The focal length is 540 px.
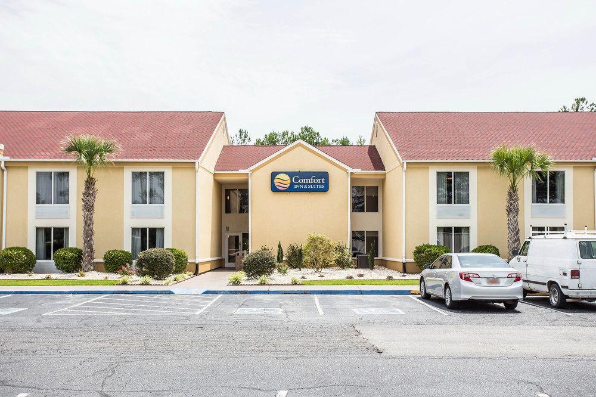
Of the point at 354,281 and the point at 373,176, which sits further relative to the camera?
the point at 373,176

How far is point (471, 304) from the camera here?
15328 millimetres

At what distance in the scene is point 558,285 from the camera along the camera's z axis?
14.5 meters

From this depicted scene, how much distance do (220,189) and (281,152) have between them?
16.8 ft

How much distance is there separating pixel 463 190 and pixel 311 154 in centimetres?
800

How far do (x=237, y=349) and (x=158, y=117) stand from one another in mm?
24568

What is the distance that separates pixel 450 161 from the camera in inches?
1011

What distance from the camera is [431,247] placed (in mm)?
24547

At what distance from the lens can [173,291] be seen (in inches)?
724

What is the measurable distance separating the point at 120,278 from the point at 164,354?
14.8 m

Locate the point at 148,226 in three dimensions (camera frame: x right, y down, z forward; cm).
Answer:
(-718, 136, 2597)

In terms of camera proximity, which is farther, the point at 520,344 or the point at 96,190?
the point at 96,190

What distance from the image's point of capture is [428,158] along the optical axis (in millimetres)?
25844

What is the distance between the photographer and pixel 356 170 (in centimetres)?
2853

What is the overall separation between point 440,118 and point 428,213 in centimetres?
807

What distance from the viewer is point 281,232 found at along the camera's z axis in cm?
2816

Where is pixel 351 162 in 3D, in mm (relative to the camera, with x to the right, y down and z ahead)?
(3004, -2031, 30406)

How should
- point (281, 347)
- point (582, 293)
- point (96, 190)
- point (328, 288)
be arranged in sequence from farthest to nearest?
point (96, 190), point (328, 288), point (582, 293), point (281, 347)

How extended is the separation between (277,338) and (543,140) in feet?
75.5

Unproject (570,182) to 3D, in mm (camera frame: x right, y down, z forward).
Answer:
(13077, -788, 25953)

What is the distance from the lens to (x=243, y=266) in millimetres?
21578

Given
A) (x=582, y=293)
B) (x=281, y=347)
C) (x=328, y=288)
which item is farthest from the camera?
(x=328, y=288)

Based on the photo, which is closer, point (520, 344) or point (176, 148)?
point (520, 344)
